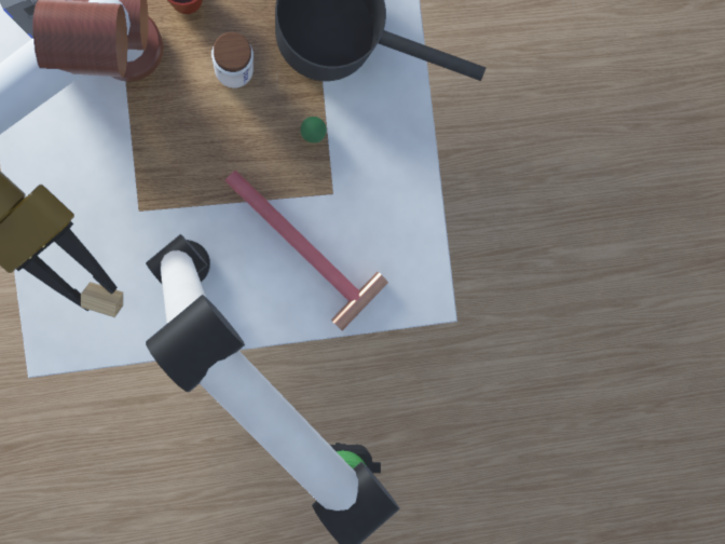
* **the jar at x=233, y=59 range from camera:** 1.12 meters
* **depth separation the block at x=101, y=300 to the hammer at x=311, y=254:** 0.19 meters
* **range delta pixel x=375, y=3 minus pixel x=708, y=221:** -0.86 meters
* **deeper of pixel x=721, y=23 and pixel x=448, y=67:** Pixel x=721, y=23
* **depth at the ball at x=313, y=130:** 1.21 meters
